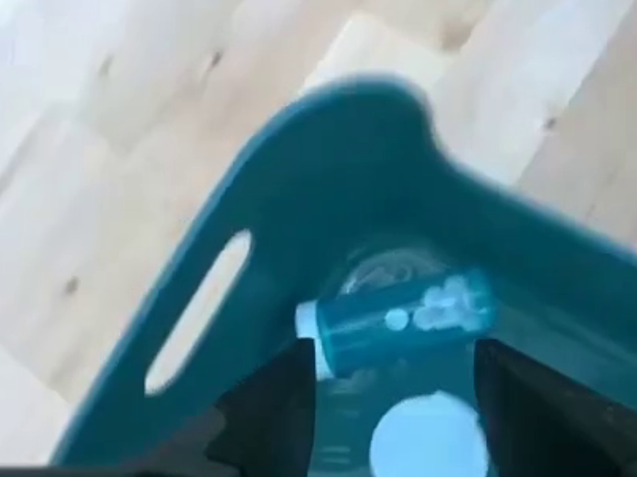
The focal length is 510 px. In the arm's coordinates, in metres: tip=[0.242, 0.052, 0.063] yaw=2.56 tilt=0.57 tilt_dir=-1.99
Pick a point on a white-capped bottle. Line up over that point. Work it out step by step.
White-capped bottle: at (430, 454)
Spot straight below the gripper: (402, 370)
Offset right in the picture ≈ 0.006 m
Offset up in the picture ≈ -0.020 m
Picture right, in the arm's axes = (cos(yaw), sin(yaw)) = (cos(2.56), sin(2.56)) = (-0.836, 0.549)
Picture up, in the arm's axes = (-sin(yaw), cos(yaw)) = (-0.549, -0.836)
Move = offset right × picture right + offset up × picture up = 0.006 × (-0.836, 0.549) + (-0.020) × (-0.549, -0.836) = (0.006, 0.020) m
Goal = tip + move = (0.242, 0.052) + (0.006, 0.020) = (0.248, 0.072) m
Length of the move = √(0.006² + 0.020²) = 0.021 m
Lined up to begin with (within 0.02 m)? 0.021 ≥ 0.02, so no
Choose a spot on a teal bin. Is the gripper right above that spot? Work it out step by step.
Teal bin: at (314, 151)
Spot straight below the gripper: (402, 370)
Offset right in the picture ≈ -0.020 m
Offset up in the picture ≈ 0.052 m
Picture right, in the arm's axes = (cos(yaw), sin(yaw)) = (cos(2.56), sin(2.56)) = (-0.836, 0.549)
Picture up, in the arm's axes = (-sin(yaw), cos(yaw)) = (-0.549, -0.836)
Move = offset right × picture right + offset up × picture up = -0.020 × (-0.836, 0.549) + 0.052 × (-0.549, -0.836) = (-0.012, -0.054) m
Goal = tip + move = (0.242, 0.052) + (-0.012, -0.054) = (0.230, -0.002) m
Length of the move = √((-0.012)² + (-0.054)²) = 0.055 m
Lined up (within 0.02 m)? 0.055 ≥ 0.02, so no
